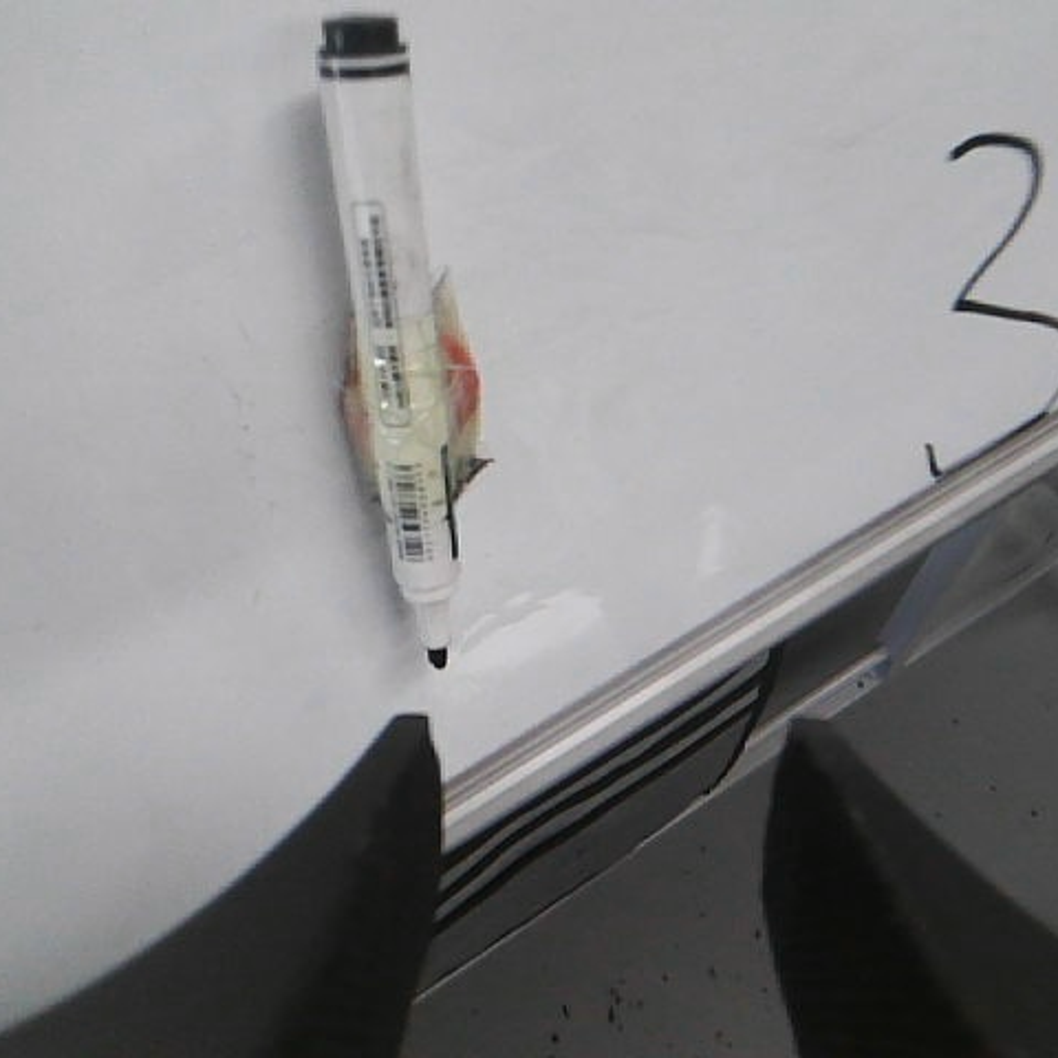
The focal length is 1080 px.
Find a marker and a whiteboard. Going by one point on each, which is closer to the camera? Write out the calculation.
Marker: pixel (366, 87), depth ≈ 18.6 cm
Whiteboard: pixel (708, 225), depth ≈ 26.1 cm
Compare the depths: 18.6 < 26.1
Closer: marker
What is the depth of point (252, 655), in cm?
24.8
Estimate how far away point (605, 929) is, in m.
1.05
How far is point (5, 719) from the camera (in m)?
0.23
